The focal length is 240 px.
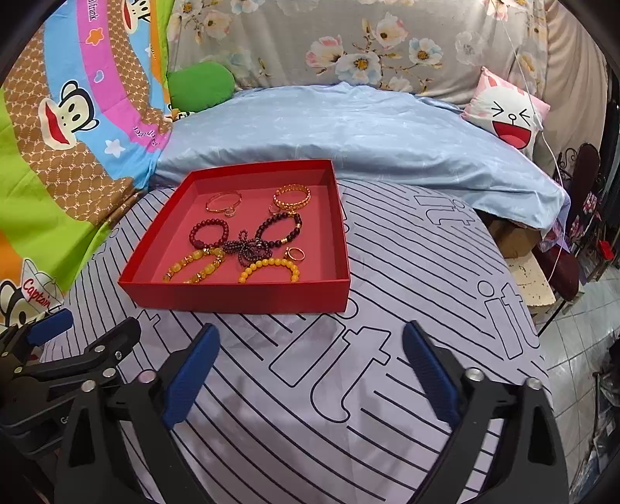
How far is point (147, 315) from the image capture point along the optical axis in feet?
0.737

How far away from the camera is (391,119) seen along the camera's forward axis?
60.0cm

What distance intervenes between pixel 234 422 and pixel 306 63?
4.199 ft

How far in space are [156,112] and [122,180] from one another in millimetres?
376

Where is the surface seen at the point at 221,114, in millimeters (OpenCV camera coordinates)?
(-316, -515, 693)

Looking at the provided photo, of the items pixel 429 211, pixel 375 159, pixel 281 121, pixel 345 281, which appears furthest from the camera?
pixel 281 121

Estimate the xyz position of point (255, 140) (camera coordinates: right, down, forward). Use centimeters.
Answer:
(-12.3, -26.5, 47.0)

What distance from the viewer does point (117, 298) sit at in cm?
23.9

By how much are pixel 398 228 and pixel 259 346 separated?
0.757 feet

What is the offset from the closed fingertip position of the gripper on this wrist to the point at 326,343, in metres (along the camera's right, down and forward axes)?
(0.013, 0.037, 0.076)

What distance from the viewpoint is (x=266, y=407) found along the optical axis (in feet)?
0.548

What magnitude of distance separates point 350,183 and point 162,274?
0.321m

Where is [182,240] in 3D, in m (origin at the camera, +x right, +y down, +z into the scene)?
(-0.183, -0.029, 0.307)

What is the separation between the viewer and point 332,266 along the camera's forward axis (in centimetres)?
26.3

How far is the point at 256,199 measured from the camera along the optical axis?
0.364 metres

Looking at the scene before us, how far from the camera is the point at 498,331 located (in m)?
0.192

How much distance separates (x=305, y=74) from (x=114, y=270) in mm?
1149

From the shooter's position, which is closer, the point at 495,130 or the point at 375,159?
the point at 375,159

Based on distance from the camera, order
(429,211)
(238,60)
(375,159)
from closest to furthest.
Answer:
1. (429,211)
2. (375,159)
3. (238,60)

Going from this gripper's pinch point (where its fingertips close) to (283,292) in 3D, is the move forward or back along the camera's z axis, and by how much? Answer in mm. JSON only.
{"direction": "forward", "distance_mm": 68}

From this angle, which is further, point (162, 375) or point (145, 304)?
point (145, 304)

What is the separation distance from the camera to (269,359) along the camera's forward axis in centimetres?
19.6

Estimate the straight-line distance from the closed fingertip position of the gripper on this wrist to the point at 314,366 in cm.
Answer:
8.1

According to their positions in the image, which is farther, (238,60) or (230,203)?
(238,60)

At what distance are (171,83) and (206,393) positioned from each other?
116.1 centimetres

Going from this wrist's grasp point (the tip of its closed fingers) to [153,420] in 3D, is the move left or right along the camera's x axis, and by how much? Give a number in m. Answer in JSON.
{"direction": "left", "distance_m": 0.043}

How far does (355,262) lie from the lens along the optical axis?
26.9 cm
